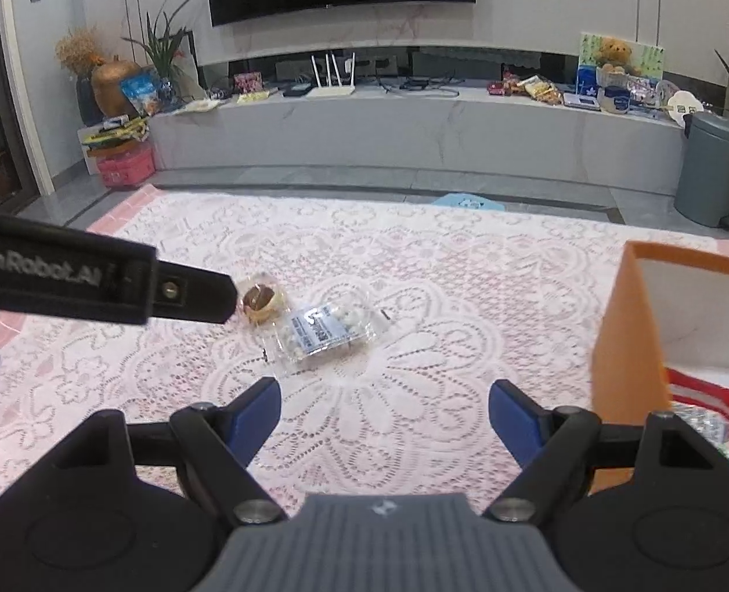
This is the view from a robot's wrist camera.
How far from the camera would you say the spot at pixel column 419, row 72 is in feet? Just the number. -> 5.7
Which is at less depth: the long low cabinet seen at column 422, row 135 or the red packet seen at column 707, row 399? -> red packet
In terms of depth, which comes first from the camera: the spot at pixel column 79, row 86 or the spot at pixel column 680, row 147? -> spot at pixel column 680, row 147
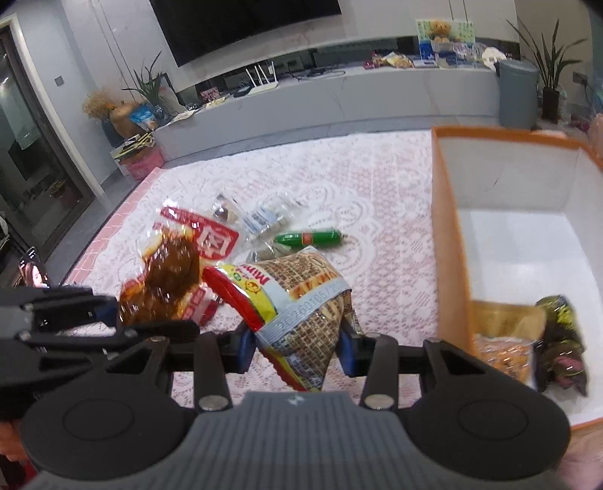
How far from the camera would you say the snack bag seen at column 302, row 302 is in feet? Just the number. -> 0.4
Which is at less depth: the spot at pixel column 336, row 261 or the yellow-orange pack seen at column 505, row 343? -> yellow-orange pack seen at column 505, row 343
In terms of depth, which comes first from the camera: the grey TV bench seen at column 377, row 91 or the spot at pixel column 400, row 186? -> spot at pixel column 400, row 186
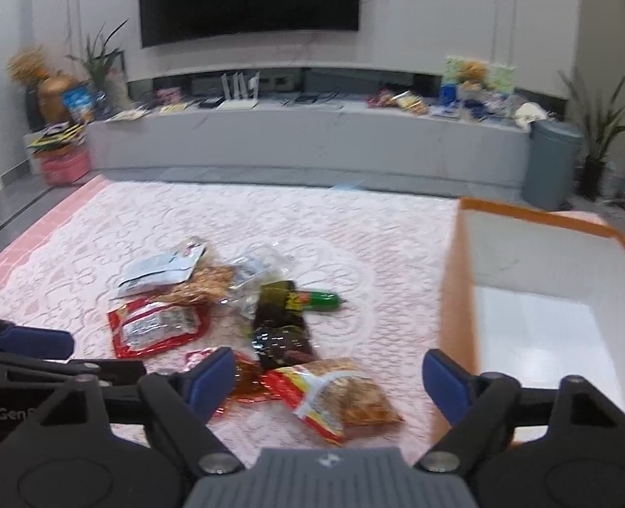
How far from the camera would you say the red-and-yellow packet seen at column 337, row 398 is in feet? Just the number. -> 0.8
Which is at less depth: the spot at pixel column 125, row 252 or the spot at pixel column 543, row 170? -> spot at pixel column 125, row 252
